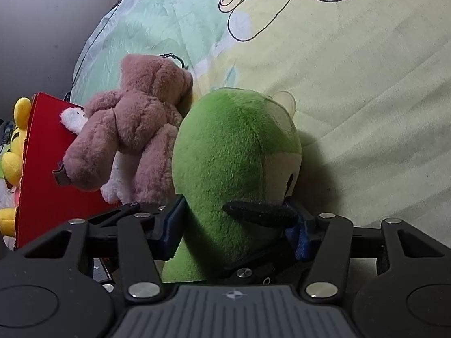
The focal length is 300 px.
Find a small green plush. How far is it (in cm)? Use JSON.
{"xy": [237, 147], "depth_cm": 12.7}
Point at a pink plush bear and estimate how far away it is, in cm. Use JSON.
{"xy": [135, 120], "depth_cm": 25.2}
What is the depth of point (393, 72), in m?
0.167
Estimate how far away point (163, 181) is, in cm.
23.4
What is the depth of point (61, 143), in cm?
32.4
